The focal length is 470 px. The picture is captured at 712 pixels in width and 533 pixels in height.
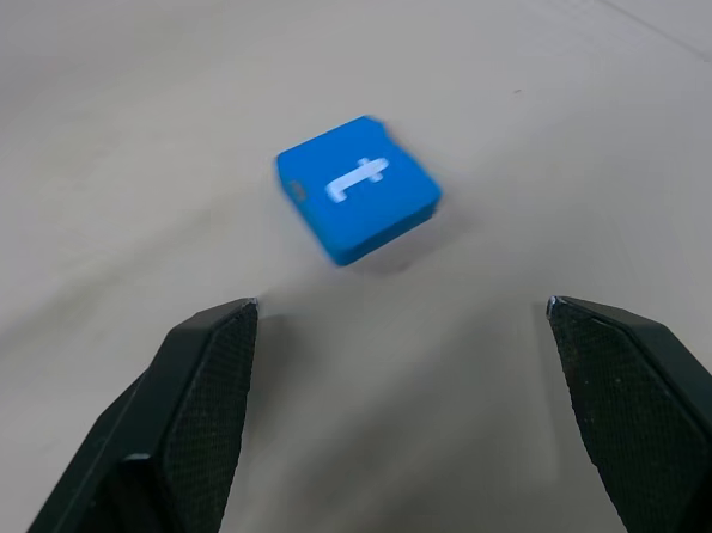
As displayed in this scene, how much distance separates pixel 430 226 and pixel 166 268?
0.064 m

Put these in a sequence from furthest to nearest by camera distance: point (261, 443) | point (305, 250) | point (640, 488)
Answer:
1. point (305, 250)
2. point (261, 443)
3. point (640, 488)

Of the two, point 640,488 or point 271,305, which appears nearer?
point 640,488

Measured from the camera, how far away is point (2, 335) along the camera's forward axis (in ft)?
0.334

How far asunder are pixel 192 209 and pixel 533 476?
3.83 inches

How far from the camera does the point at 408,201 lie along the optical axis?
0.358 feet

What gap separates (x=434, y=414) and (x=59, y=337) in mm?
83

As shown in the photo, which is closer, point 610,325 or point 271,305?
point 610,325

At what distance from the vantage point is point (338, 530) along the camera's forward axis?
8.5 cm

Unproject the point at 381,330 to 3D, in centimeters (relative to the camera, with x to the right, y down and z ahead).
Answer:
(0.6, 1.4, 10.6)

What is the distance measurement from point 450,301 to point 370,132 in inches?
1.82

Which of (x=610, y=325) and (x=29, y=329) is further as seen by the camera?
(x=29, y=329)

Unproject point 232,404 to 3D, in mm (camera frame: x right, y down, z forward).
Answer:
(-21, 24, 80)

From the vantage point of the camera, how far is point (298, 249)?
11.5cm

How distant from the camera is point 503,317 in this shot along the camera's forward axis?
10.8 cm

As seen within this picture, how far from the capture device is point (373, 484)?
89 millimetres

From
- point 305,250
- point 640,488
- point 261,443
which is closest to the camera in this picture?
point 640,488

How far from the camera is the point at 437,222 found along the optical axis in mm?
120

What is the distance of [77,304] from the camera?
10.6 cm

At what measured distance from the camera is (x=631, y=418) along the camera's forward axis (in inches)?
2.83

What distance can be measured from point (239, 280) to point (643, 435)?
0.275 ft

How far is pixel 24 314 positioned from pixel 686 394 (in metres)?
0.125

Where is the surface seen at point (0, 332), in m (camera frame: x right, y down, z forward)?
(-0.077, 0.014, 0.102)
